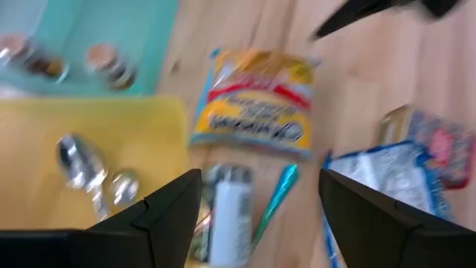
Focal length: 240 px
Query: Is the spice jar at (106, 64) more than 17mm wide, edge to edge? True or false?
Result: true
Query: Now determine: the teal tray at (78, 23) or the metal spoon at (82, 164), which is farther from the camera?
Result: teal tray
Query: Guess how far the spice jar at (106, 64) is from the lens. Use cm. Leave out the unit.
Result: 23.7
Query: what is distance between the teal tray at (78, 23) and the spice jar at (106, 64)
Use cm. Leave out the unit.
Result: 13.3
